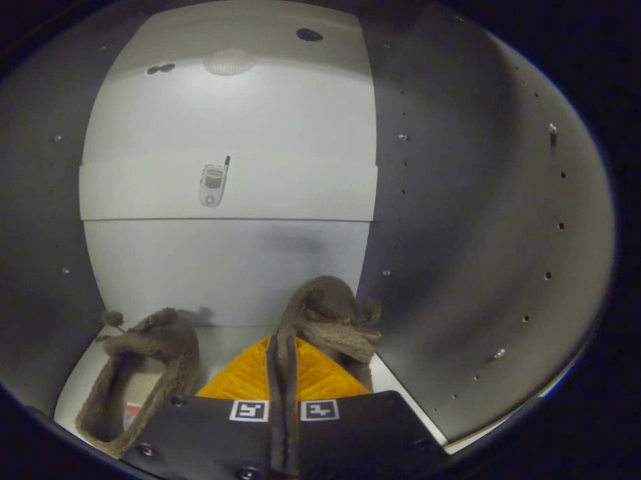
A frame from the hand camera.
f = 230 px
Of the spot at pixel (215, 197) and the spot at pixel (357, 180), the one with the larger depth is the spot at pixel (357, 180).
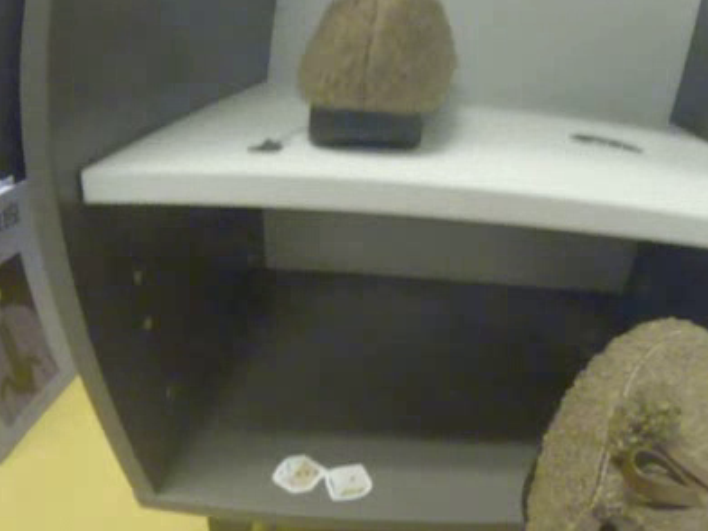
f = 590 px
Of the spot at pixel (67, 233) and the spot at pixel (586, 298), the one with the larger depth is the spot at pixel (586, 298).
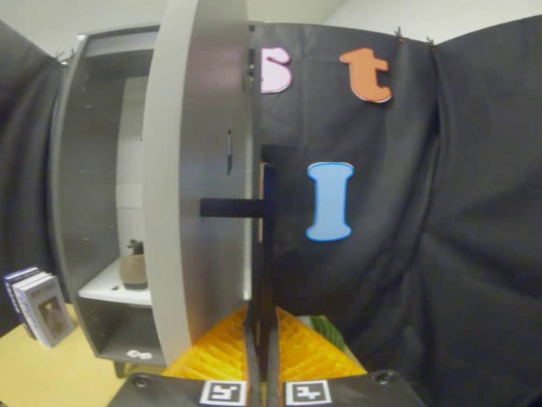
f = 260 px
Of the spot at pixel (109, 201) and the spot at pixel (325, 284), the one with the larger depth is the spot at pixel (325, 284).
